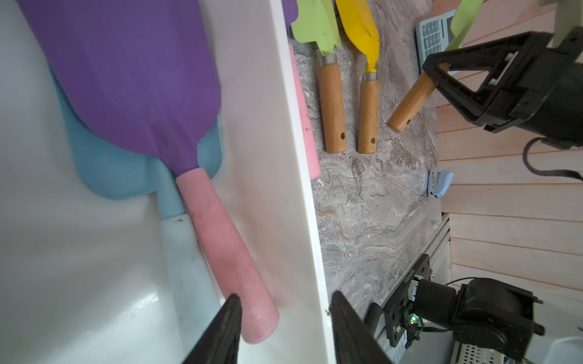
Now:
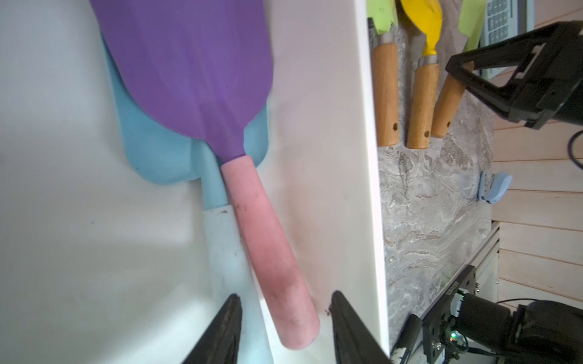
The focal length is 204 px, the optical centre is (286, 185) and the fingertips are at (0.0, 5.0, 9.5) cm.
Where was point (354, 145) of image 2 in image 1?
[289, 157]
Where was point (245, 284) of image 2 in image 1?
[204, 285]
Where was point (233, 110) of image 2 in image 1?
[185, 128]
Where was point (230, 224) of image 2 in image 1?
[187, 231]
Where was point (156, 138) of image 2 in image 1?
[109, 157]
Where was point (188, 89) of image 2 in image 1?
[141, 112]
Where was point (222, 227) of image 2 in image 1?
[178, 235]
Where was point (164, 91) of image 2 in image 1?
[117, 115]
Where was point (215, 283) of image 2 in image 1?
[174, 287]
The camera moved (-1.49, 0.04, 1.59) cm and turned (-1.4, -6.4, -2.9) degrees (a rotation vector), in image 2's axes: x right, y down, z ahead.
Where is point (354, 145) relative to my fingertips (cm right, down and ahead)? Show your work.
In image 1: (289, 157)
Lens distortion: small
With the camera's turn undone = (289, 157) rotated by (1.4, 6.4, 2.9) degrees = (314, 152)
Disparity in x = 314 − 354 = -40 px
Pixels from centre = 314 − 286 = 28 px
Depth = (focal length × move right − pixels from centre × move ahead) ÷ disparity = (204 × (-1.49) − 28 × 1.59) ÷ (-40) = (-303.96 − 44.52) ÷ (-40) = -348.48 ÷ (-40) = 8.7 cm
Right of the camera = (x − centre x) × depth ÷ focal length = (354 − 286) × 8.7 ÷ 204 = 2.9 cm
Down from the camera = (y − centre y) × depth ÷ focal length = (145 − 185) × 8.7 ÷ 204 = -1.7 cm
Offset = (right, down, depth) − fingertips = (2.9, -1.7, 8.7) − (0.0, 5.0, 9.5) = (2.9, -6.7, -0.8) cm
Would the fingertips close on that exact spot? no
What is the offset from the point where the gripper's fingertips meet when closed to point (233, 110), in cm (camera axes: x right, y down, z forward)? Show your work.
In image 1: (185, 128)
Lens distortion: small
With the camera's turn undone = (185, 128) rotated by (1.4, 6.4, 2.9) degrees = (214, 121)
Disparity in x = 214 − 233 = -19 px
Pixels from centre = 214 − 286 = -72 px
Depth = (focal length × move right − pixels from centre × move ahead) ÷ disparity = (204 × (-1.49) − (-72) × 1.59) ÷ (-19) = (-303.96 − (-114.48)) ÷ (-19) = -189.48 ÷ (-19) = 10.0 cm
Right of the camera ≈ -2.6 cm
Down from the camera ≈ -3.5 cm
Offset = (right, down, depth) − fingertips = (-2.6, -3.5, 10.0) − (0.0, 5.0, 9.5) = (-2.6, -8.5, 0.5) cm
Would the fingertips close on that exact spot? no
